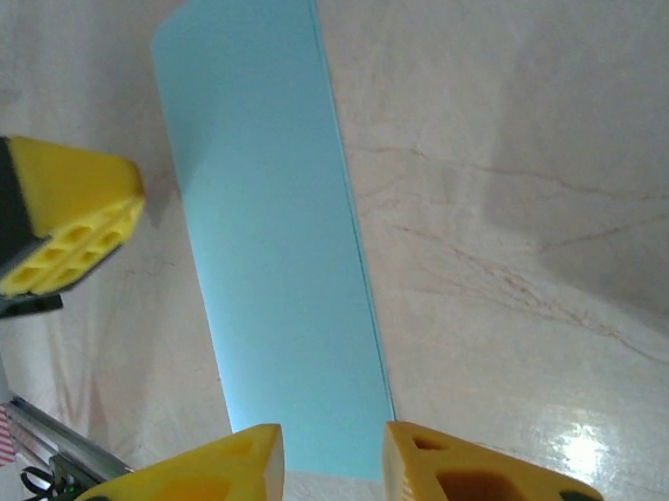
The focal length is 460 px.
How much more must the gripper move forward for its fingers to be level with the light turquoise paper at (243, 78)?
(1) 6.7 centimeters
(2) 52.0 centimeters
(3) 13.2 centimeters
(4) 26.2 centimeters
(3) 13.2 centimeters
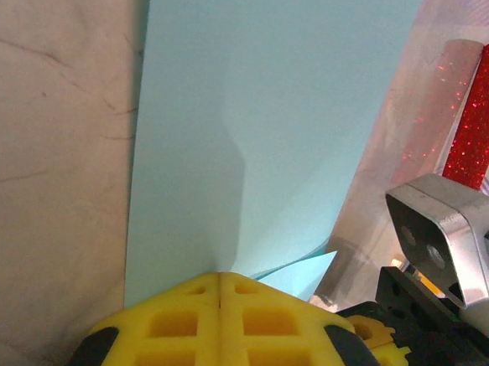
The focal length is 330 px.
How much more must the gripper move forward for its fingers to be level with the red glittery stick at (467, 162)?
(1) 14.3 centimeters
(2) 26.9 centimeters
(2) 26.9 centimeters
